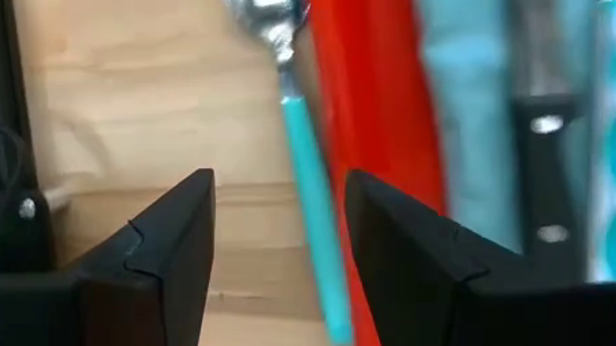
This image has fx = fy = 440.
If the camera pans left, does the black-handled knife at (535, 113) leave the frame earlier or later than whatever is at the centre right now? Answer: earlier
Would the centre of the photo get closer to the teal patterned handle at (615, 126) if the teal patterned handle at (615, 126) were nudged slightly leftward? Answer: yes
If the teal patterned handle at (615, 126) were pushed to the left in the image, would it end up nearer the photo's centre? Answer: yes
